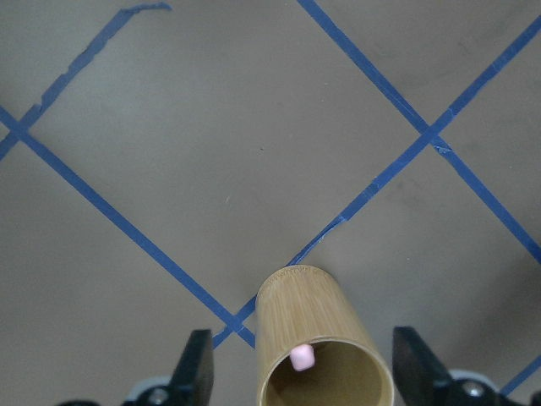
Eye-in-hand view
Tell me how far into the scene the spot at pixel x=328, y=274 sits, measured from the camera. Roughly is fine.

It's about 345 mm away.

Tell me how far into the scene the spot at pixel x=206, y=369 sits, measured from the camera. Roughly is fine.

It's about 135 mm away.

Tell me how far into the scene the spot at pixel x=74, y=196 sits, measured from the camera. Roughly is fine.

It's about 332 mm away.

